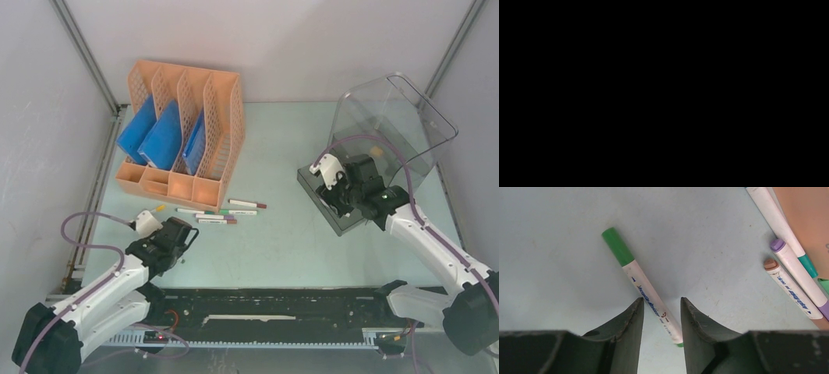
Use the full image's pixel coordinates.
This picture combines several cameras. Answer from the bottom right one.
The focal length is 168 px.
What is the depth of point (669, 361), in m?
0.171
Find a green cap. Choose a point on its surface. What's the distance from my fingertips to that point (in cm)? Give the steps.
Where the fingertips would meet: at (663, 301), depth ≈ 14.9 cm
Green cap: at (618, 247), depth ≈ 13.3 cm
Ahead = object depth - fingertip depth = 13.3 - 14.9 = -1.6 cm
Right of the fingertips ≈ -3.5 cm
Down from the fingertips ≈ -4.5 cm
Distance = √(ahead² + right² + down²) = √((-1.6)² + (-3.5)² + (-4.5)²) = 5.9 cm
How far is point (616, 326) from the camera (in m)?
0.084
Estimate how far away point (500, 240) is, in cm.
12.5
